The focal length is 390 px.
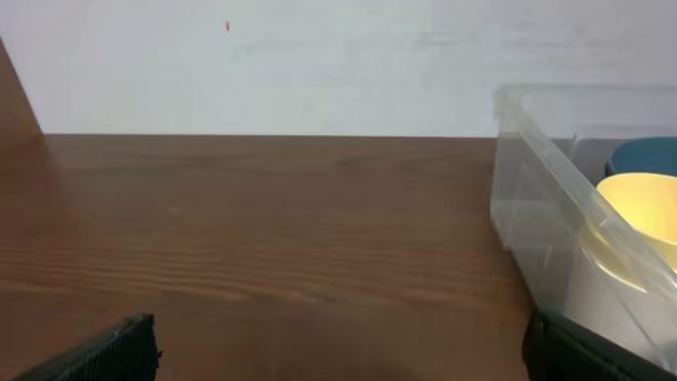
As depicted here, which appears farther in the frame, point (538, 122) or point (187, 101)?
point (187, 101)

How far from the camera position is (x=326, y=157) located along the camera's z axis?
550 mm

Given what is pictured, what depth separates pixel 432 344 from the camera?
282mm

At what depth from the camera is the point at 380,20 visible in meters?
0.519

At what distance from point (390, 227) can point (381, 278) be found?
77 mm

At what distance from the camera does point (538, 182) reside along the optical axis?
285mm

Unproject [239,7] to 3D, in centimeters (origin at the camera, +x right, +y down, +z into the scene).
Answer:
(-13.4, -24.7, 51.9)

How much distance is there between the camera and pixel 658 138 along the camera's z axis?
1.180ft

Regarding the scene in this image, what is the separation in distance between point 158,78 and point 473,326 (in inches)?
21.41

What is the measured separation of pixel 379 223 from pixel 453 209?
8.9 cm

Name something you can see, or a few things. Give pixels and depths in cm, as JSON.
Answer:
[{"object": "yellow cup", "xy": [657, 211], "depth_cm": 24.1}]

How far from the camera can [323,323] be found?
298 millimetres

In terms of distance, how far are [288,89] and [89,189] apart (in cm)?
29.8

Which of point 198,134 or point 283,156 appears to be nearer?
point 283,156

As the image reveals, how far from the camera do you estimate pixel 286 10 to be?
51.8 cm

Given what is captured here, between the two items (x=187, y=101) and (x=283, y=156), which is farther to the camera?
(x=187, y=101)

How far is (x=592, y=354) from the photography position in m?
0.072

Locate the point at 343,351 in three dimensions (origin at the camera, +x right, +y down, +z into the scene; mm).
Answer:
(4, 117, 277)
